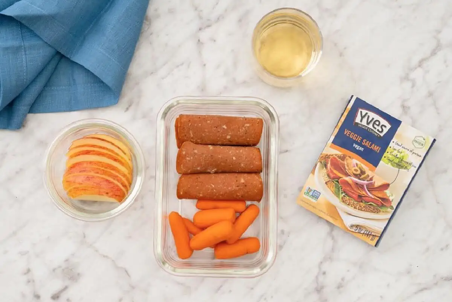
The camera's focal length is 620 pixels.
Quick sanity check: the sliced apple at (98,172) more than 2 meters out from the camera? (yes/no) No.
